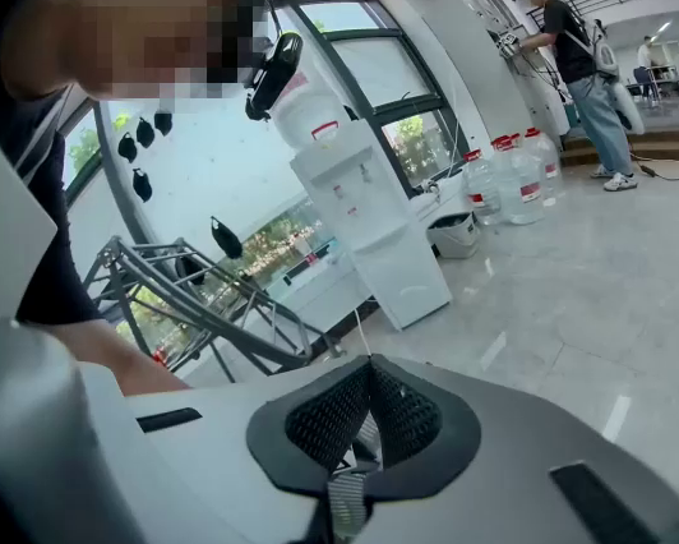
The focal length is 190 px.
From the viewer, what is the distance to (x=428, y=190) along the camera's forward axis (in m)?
1.212

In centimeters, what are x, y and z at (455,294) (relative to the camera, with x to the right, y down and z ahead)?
(55.3, 11.4, 82.6)

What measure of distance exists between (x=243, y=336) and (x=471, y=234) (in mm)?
1153

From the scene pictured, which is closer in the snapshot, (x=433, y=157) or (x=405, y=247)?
(x=405, y=247)

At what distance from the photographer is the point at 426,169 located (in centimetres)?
147.4

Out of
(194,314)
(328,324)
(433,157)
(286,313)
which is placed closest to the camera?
(194,314)

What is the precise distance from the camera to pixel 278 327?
3.173ft

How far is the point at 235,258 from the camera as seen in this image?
1183mm

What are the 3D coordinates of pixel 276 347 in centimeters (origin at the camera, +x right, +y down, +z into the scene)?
(-18.7, 21.9, 54.2)

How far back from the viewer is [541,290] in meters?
0.511

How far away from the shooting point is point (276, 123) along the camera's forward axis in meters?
0.644

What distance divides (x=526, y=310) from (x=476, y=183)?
3.015 ft

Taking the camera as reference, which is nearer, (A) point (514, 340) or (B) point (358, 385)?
(B) point (358, 385)

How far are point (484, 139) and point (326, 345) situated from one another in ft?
6.859

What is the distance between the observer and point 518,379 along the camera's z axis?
1.230ft

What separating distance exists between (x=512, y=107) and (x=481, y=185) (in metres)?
0.812

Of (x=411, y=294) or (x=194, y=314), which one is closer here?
(x=194, y=314)

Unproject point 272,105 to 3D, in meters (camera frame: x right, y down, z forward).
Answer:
(-0.280, -0.625, 0.590)

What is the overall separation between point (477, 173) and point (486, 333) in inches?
41.05

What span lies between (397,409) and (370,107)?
1.687 meters

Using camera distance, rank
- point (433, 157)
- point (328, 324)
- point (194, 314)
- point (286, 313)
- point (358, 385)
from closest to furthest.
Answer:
point (358, 385) < point (194, 314) < point (286, 313) < point (328, 324) < point (433, 157)

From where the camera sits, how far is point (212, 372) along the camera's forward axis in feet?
3.054

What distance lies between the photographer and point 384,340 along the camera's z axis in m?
0.877
